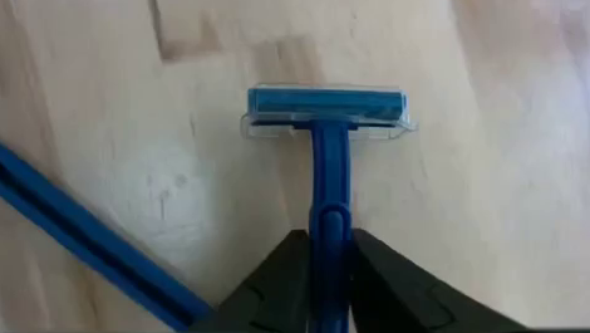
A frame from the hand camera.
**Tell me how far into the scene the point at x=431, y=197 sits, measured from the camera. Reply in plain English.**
Looks like 4.8 inches.

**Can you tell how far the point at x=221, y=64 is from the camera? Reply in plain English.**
About 4.7 inches from the camera.

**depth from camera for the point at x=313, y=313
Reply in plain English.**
It's roughly 3.7 inches from the lens.

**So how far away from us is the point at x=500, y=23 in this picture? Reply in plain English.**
Its depth is about 5.1 inches.

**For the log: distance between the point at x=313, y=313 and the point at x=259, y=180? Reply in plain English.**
About 1.6 inches.

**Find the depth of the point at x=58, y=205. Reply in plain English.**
Approximately 4.1 inches.

